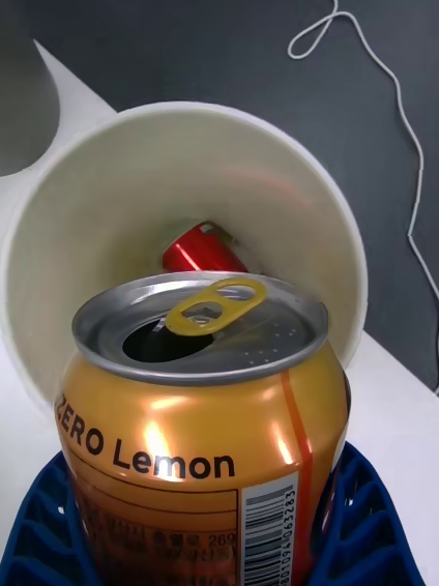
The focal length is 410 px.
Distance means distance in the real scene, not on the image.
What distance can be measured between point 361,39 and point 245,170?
1.244 metres

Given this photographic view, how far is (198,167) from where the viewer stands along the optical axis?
0.981 ft

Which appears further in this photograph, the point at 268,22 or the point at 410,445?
the point at 268,22

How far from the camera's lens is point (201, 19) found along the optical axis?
1.275 m

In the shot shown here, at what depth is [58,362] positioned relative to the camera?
0.846 feet

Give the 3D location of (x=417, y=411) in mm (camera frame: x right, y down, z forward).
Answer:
(217, 130, 444)

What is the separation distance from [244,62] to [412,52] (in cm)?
48.9

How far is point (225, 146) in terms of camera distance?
261mm

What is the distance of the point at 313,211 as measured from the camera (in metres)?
0.255

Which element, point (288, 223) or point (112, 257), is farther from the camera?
point (112, 257)

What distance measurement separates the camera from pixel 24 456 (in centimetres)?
44.9

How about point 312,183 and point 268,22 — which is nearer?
point 312,183

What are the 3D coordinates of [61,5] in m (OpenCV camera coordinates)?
(-0.498, -0.907, 1.284)

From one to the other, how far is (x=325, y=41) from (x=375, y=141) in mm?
343

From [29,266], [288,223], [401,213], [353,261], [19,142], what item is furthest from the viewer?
[401,213]

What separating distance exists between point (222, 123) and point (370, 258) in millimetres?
1046

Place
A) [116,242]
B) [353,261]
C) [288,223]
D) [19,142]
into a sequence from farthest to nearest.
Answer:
1. [19,142]
2. [116,242]
3. [288,223]
4. [353,261]

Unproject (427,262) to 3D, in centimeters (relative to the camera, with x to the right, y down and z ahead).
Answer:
(59.3, -8.7, 117.6)

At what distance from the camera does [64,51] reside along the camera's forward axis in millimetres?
1273

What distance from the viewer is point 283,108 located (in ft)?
4.086

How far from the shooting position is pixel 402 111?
1215 millimetres

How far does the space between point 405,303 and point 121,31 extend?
47.10 inches

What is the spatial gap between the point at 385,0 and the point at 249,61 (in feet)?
1.413
